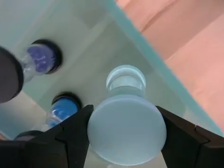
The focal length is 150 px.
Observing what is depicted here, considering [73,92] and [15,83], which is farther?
[73,92]

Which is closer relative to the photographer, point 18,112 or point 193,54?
point 193,54

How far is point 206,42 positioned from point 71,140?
20.0 centimetres

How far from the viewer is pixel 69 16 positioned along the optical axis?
18.8 cm

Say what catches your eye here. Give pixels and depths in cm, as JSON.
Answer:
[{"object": "pale cap", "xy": [126, 135], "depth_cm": 8.0}]

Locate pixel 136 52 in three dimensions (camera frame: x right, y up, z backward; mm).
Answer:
(31, 40, -198)

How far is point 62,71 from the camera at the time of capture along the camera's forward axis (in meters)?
0.210

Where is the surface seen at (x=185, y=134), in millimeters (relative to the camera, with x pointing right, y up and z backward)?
(32, -23, -67)

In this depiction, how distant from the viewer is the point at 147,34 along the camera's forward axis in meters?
0.190

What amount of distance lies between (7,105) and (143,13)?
0.786ft

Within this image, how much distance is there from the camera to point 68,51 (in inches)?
7.92

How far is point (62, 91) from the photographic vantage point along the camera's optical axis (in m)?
0.219

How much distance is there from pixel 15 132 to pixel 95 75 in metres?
0.172

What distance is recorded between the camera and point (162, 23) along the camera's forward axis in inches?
7.30

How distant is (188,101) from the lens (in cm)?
21.5

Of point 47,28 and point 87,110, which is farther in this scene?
point 47,28

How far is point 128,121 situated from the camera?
0.078 metres

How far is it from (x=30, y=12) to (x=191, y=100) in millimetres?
244
